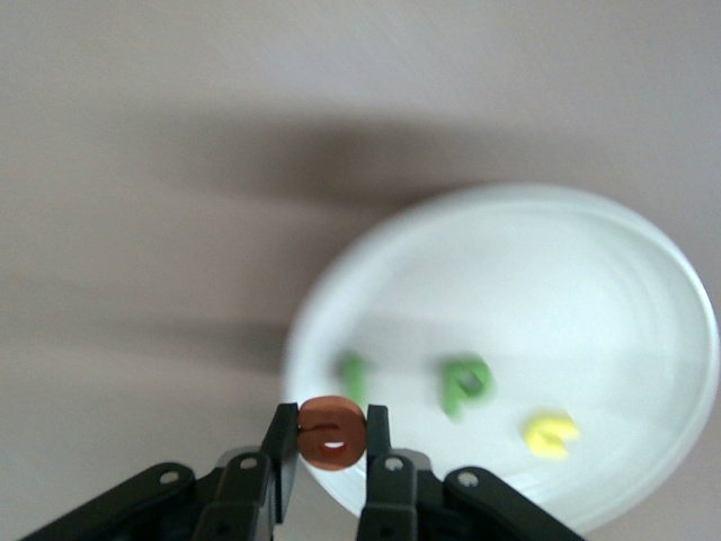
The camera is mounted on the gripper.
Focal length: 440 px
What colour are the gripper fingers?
Black
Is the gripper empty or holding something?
The gripper is holding a small object between its fingers.
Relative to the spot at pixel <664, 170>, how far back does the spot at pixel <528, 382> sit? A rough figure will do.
Roughly 3 centimetres
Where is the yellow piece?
The yellow piece is on the white plate.
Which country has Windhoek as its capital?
Windhoek is the capital of Namibia.
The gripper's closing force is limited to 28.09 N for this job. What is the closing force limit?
The closing force limit is 28.09 N.
